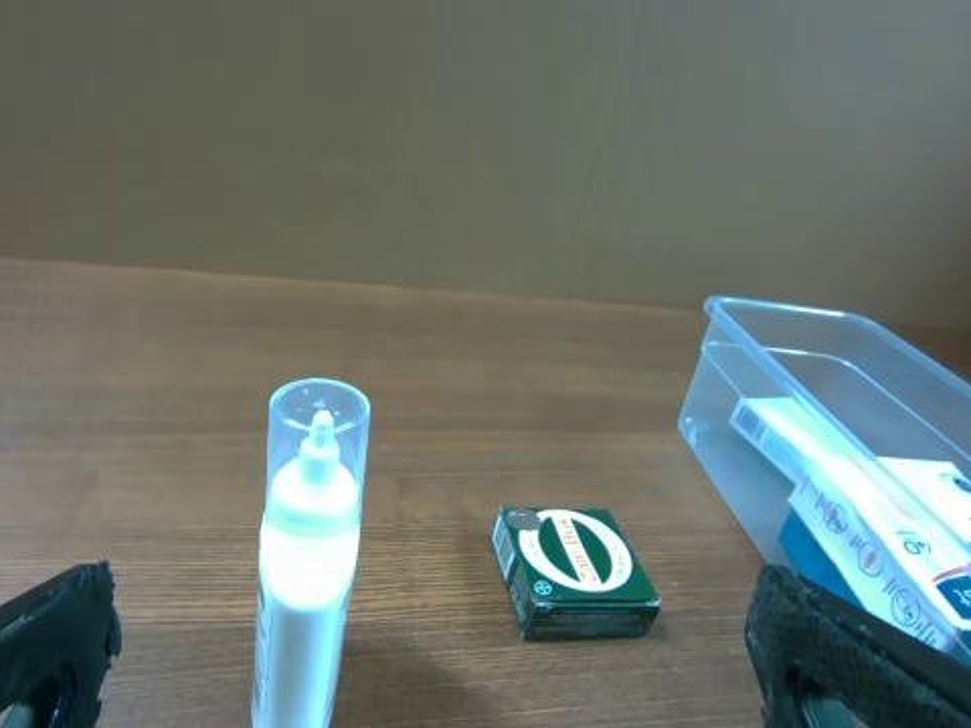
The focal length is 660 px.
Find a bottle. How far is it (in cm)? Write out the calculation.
Pixel: (312, 557)
Edge pixels: (260, 550), (357, 558)
Size in the image = sqrt((357 - 260)^2 + (558 - 550)^2) = 97 px
True size ≈ 2.8 cm
Distance = focal length * true size / size in the image = 660 * 2.8 / 97 = 19.1 cm
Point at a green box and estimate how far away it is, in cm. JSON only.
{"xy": [575, 571], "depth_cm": 31.0}
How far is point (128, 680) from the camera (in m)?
0.255
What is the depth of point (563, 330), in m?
0.606
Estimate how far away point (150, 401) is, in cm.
41.3
